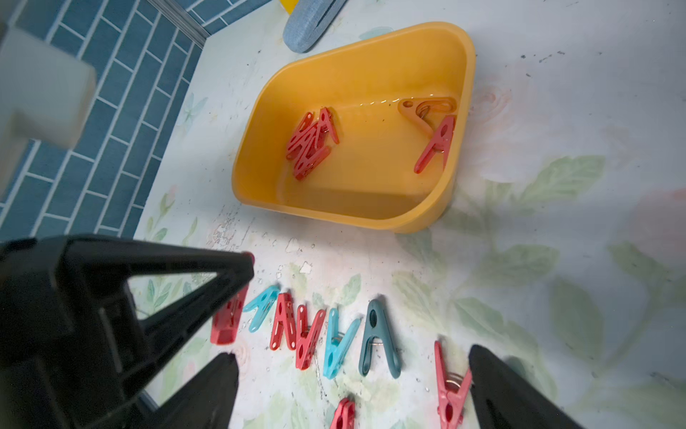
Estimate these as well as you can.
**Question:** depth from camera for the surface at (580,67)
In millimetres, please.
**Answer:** roughly 195mm

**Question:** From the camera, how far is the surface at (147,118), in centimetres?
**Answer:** roughly 59.7cm

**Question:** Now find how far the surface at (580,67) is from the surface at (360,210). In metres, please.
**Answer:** roughly 0.213m

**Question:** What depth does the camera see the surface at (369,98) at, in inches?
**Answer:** roughly 11.4in

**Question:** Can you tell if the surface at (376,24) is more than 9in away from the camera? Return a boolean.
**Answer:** true

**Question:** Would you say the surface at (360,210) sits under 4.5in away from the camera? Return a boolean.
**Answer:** false

